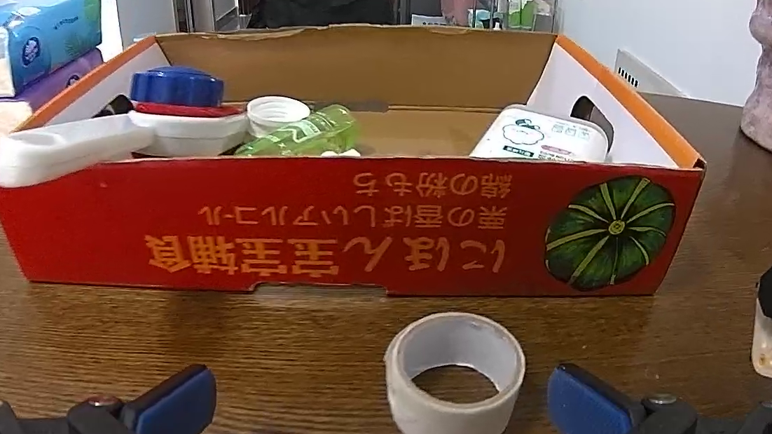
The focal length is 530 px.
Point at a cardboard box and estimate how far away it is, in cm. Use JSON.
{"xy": [415, 217], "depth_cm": 20.1}
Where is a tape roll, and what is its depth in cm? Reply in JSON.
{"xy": [442, 340], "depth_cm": 18.8}
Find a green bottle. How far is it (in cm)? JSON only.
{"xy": [325, 131], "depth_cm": 30.7}
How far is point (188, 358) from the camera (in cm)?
19.8
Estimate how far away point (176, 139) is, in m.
0.240
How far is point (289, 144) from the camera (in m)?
0.289
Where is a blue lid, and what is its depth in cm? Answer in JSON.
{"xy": [189, 87], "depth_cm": 25.2}
